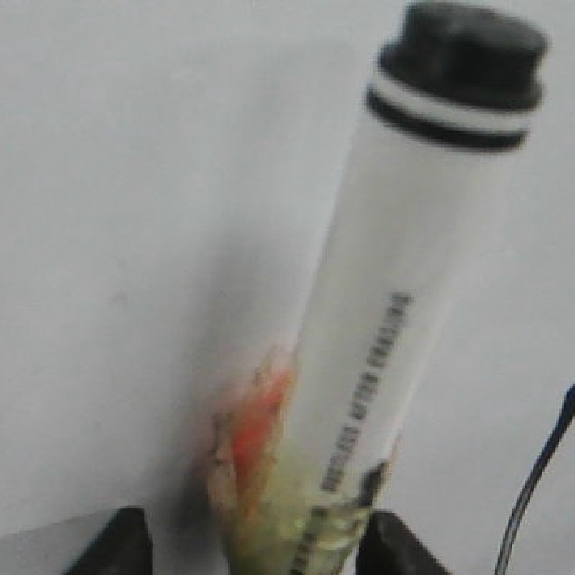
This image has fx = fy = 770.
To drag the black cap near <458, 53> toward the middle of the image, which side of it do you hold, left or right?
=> left
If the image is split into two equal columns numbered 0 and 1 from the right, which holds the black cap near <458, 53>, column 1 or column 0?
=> column 0
